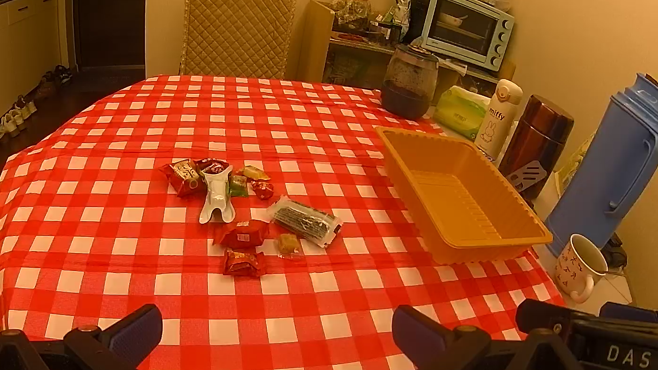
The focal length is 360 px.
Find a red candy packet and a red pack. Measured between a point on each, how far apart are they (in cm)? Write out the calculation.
Red candy packet: at (240, 262), depth ≈ 36.3 cm
Red pack: at (238, 235), depth ≈ 38.8 cm
Offset across the image ≈ 2.8 cm
Depth offset = 38.8 - 36.3 = 2.5 cm
Distance = √(offset across the image² + depth offset²) = √(2.8² + 2.5²) = 3.8 cm
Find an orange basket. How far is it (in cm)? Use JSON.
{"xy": [470, 215], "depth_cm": 51.5}
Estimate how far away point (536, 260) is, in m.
0.447
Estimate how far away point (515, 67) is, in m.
1.213
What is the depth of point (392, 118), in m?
0.762
